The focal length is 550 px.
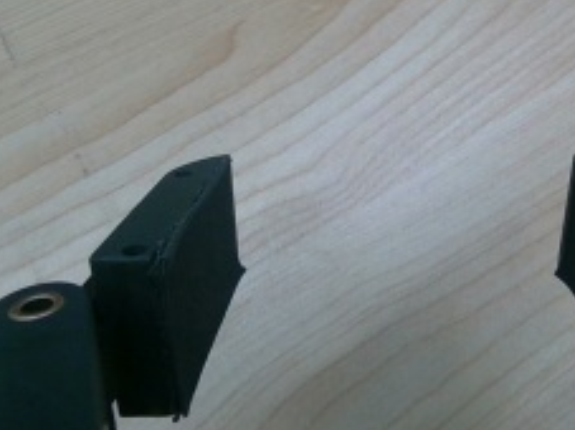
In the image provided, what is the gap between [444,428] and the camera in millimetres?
119

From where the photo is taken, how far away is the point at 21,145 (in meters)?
0.177

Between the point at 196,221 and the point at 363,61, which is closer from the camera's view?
the point at 196,221

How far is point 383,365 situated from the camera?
5.05 inches

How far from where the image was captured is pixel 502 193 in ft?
0.473

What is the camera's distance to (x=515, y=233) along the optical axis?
13.8 centimetres

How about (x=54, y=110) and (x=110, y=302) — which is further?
(x=54, y=110)

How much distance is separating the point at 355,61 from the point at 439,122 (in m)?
0.036

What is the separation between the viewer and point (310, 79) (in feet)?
0.569

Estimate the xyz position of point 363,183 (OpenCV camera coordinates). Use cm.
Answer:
(2.2, -0.9, 15.2)

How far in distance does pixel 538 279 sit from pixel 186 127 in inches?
4.33

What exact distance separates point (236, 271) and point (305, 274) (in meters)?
0.032

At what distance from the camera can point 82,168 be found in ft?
0.556

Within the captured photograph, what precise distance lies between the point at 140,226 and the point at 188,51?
11.8 cm

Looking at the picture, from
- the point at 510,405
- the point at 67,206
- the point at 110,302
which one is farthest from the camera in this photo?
the point at 67,206

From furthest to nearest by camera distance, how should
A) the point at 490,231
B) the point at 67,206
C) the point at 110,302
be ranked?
the point at 67,206
the point at 490,231
the point at 110,302

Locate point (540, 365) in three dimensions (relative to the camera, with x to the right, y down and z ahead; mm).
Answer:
(58, 35, 122)

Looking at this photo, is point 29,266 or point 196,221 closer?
point 196,221

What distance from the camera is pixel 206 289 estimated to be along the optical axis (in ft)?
0.302

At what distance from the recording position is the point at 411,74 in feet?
0.552

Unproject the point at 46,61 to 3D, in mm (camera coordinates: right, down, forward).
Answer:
(-81, -52, 193)

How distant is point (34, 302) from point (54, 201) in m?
0.096

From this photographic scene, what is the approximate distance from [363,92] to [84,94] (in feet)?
0.295
